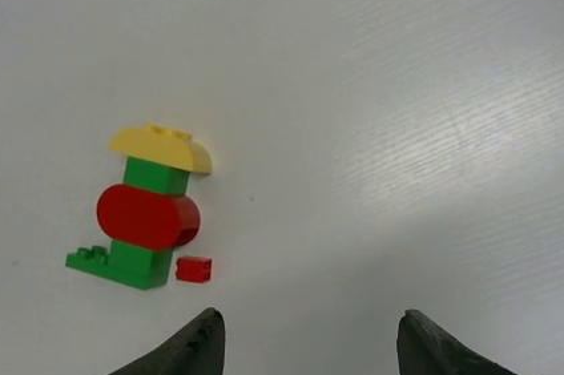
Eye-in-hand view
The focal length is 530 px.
> Would the fingers be to the right of the green brick seen at (142,174) in this picture? True or false?
true
> Right or left? Which way must the tiny red brick seen at (193,269) be moved for it to appear horizontally centred in the photo?
right
> To be placed on the green brick seen at (142,174), does the tiny red brick seen at (193,269) have to go down or up in the frame?
up
